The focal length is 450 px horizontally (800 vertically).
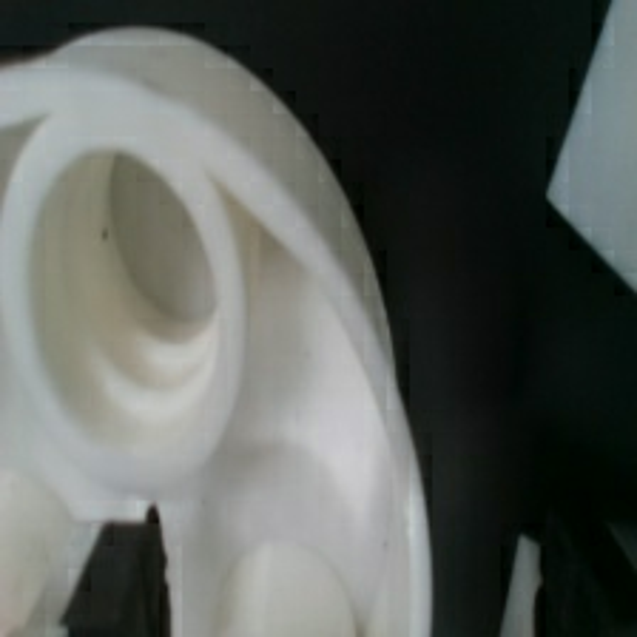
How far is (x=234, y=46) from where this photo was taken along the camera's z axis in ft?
0.269

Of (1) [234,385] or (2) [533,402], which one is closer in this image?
(1) [234,385]

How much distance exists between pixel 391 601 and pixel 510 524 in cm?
3.6

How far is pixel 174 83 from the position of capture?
0.197 feet

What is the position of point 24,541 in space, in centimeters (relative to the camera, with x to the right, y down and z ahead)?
(-5.4, 2.3, 8.1)

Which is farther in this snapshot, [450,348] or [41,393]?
[450,348]

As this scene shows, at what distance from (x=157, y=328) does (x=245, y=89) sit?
2.9 cm

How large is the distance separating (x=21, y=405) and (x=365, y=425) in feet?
0.209

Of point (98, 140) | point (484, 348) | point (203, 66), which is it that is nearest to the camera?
point (98, 140)

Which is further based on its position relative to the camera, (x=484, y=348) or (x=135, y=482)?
(x=484, y=348)

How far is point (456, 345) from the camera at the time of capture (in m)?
0.096

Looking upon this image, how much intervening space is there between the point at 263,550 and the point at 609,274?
0.078m

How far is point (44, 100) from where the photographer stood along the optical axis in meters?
0.053

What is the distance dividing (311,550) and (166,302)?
0.040 metres

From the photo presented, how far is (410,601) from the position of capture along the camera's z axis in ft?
0.236

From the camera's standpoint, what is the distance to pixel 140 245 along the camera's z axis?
0.082m

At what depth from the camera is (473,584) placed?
110 millimetres

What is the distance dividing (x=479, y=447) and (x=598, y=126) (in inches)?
1.72

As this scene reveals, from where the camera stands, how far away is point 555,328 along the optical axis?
0.095 meters

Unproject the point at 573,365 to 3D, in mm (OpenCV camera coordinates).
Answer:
(54, 6, 97)

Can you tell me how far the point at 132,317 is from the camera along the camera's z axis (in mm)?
80

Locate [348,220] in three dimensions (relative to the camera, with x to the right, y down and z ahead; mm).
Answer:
(5, -10, 87)

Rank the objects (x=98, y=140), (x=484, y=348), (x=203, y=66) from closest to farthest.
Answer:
(x=98, y=140)
(x=203, y=66)
(x=484, y=348)
